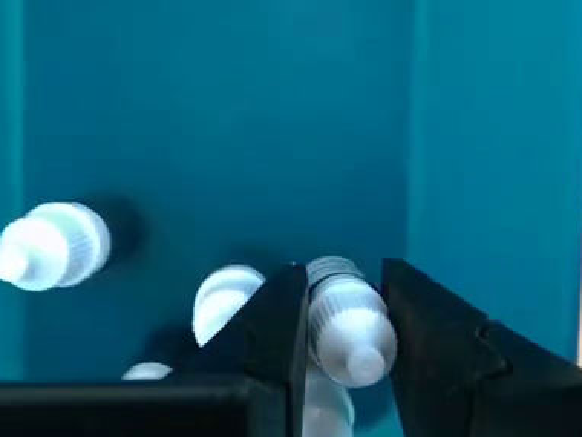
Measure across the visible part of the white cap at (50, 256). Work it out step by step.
Actual span ≈ 1.8 cm
Edges: (42, 206), (55, 285)
Span in the image = sqrt((55 - 42)^2 + (285 - 206)^2) = 80 px
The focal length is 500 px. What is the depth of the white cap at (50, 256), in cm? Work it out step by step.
Depth = focal length * actual span / span in the image = 500 * 1.8 / 80 = 11.2 cm
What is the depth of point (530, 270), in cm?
13.8
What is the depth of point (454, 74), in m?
0.134
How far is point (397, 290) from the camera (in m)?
0.088
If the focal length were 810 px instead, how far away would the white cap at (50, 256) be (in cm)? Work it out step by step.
Depth = focal length * actual span / span in the image = 810 * 1.8 / 80 = 18.2 cm
